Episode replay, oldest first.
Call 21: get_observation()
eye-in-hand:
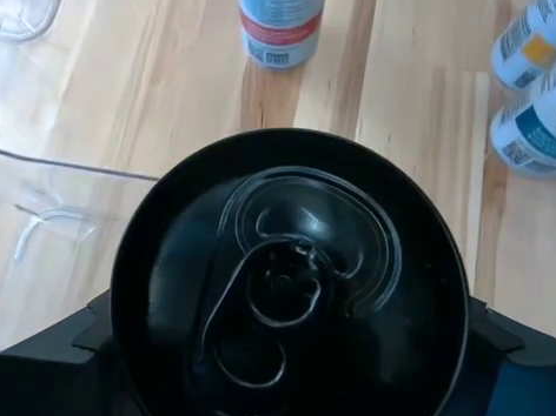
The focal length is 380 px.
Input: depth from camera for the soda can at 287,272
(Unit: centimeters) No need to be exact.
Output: 7
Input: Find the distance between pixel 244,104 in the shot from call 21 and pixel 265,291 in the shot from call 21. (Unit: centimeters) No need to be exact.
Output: 23
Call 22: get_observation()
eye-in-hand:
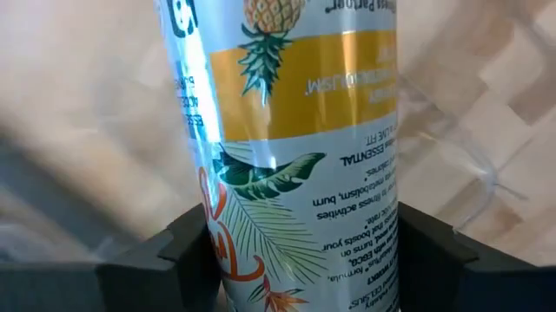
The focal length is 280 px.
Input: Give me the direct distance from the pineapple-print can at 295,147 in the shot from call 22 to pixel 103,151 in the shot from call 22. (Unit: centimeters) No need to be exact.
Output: 18
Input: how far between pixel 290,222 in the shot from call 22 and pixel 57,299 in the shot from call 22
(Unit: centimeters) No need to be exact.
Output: 4
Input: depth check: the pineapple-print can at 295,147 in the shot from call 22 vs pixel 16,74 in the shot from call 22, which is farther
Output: pixel 16,74 in the shot from call 22
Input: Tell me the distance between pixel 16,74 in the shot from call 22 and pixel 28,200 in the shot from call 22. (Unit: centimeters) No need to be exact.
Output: 9
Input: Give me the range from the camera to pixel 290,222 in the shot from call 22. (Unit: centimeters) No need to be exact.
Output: 6
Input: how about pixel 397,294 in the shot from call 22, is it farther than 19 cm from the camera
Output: Nope
